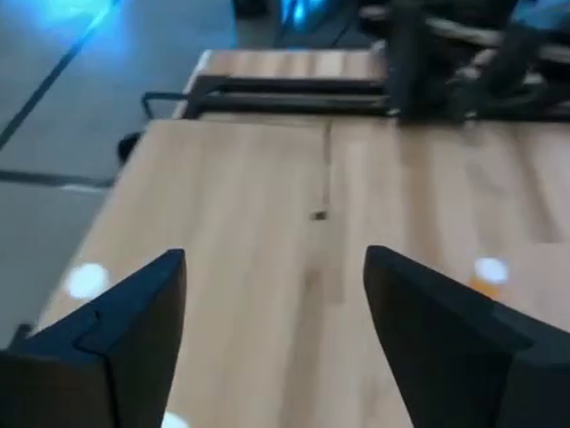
Operator: Test item: indicate whether the white cap near [492, 270] is located left or right of the gripper. Answer in a sentence.
Robot: To grasp the white cap near [492, 270], the jaws have to slide right.
Operator: How far is the white cap near [492, 270] beyond where the jaws currently end, along the gripper axis? Answer in a sentence.
Robot: The fingertips would come level with the white cap near [492, 270] after a forward move of 0.271 m.
Operator: Tell me whether the hand should shift up or down, as the wrist camera sees it, to point at the white cap near [492, 270]. Answer in a sentence.
Robot: In my own camera frame, to point at the white cap near [492, 270] I have to go down.
